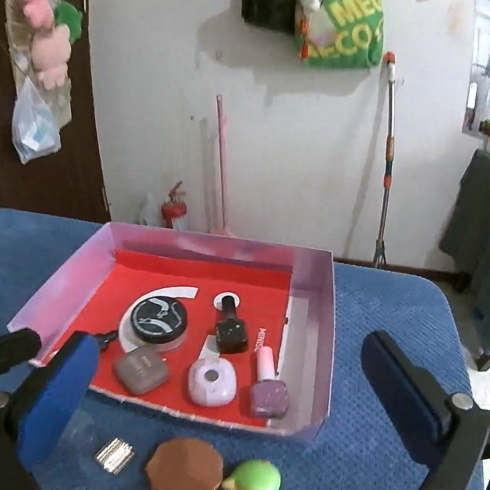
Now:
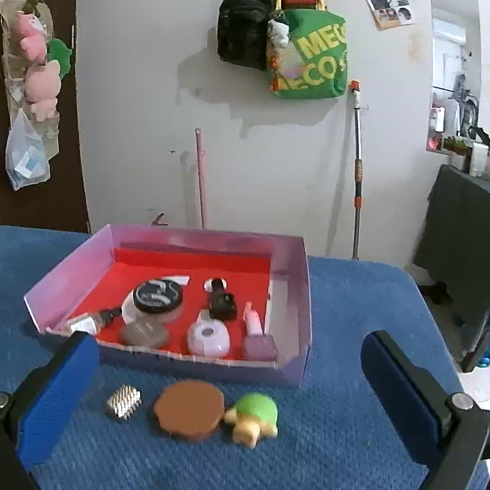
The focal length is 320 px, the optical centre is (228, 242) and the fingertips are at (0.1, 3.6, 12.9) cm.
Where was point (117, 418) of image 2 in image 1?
[108, 472]
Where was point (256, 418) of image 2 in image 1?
out of view
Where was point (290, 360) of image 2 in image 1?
[302, 424]
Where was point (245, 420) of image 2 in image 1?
out of view
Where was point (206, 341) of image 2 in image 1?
[209, 387]
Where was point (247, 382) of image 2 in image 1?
[251, 438]
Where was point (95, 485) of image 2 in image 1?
out of view
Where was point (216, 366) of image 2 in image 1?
[216, 426]
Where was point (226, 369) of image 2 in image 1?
[228, 430]
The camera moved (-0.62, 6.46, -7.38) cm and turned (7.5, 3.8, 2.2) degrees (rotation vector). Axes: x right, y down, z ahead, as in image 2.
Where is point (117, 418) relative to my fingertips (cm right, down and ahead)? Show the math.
Same point in image 1: (108, 472)
Lens distortion: too large to triangulate
Estimated depth ≈ 24.9 cm
Right of the camera ≈ -10.2 cm
Down from the camera ≈ 16.3 cm
Offset = (right, down, depth) − fingertips = (-10.2, 16.3, 24.9) − (0.1, 3.6, 12.9) = (-10.3, 12.7, 12.0) cm
Is that point where the fingertips would close? no
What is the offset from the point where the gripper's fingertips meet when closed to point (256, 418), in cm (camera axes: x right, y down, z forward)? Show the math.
Same point in image 1: out of view, so can't triangulate
Estimated depth ≈ 23.2 cm
Right of the camera ≈ 2.3 cm
Down from the camera ≈ 14.4 cm
Offset = (right, down, depth) − fingertips = (2.3, 14.4, 23.2) − (0.1, 3.6, 12.9) = (2.2, 10.8, 10.3) cm
Is that point where the fingertips would close? no
